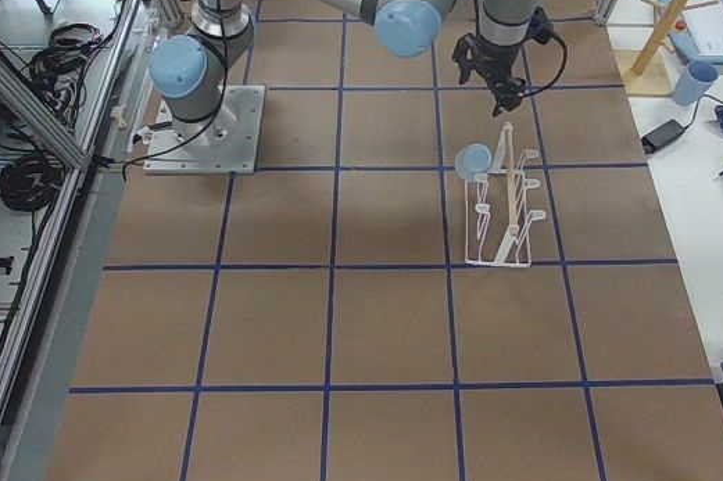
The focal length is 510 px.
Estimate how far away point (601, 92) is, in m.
1.285
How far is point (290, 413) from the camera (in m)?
0.924
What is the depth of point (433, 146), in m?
1.209
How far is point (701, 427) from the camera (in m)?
0.905
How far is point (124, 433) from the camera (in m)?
0.910
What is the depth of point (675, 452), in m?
0.886
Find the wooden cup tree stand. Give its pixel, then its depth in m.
(652, 72), 1.400 m
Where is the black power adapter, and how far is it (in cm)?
(673, 128), 130.4 cm
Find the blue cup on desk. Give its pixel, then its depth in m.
(697, 76), 1.296 m
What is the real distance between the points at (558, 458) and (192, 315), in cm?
72.6
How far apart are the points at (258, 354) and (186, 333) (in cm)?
15.1
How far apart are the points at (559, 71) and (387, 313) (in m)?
0.776
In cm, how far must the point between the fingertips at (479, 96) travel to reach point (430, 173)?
26.9
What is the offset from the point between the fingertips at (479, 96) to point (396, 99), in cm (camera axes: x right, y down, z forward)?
-14.9, -5.5, 33.0
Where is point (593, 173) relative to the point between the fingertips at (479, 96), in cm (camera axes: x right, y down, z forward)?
29.6, 13.7, 21.0
